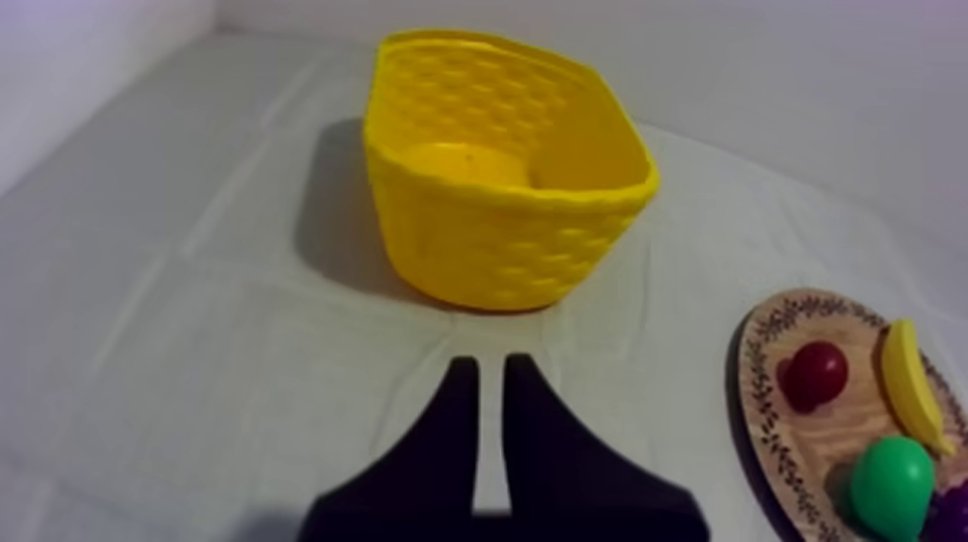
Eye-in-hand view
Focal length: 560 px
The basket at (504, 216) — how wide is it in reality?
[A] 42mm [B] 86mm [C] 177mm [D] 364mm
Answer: C
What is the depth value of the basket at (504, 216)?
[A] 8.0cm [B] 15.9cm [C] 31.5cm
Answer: C
